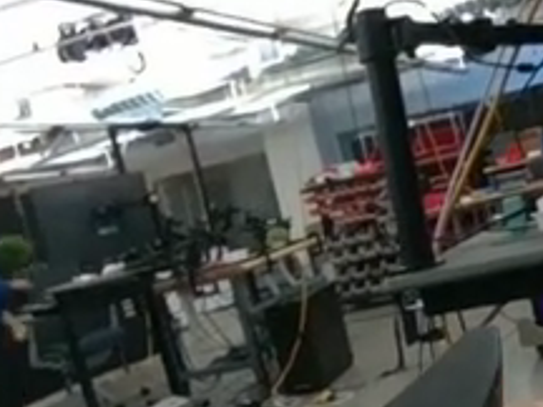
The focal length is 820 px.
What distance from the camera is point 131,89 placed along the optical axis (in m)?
5.576

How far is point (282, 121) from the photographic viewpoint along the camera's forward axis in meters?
5.450

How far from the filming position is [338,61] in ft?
17.599

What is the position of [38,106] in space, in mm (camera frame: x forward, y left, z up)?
(5647, 1387, 600)

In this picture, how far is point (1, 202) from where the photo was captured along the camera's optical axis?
5133 mm

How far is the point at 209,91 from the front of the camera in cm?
550.3

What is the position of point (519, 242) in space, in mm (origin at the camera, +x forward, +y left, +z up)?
(1270, -397, -63)

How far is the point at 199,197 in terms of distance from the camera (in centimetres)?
545.7

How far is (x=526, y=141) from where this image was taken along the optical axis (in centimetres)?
401.3

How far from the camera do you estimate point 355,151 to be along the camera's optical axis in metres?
5.384

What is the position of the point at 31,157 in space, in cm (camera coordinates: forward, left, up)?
(569.4, 144.3, 28.7)

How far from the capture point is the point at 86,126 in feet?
18.384
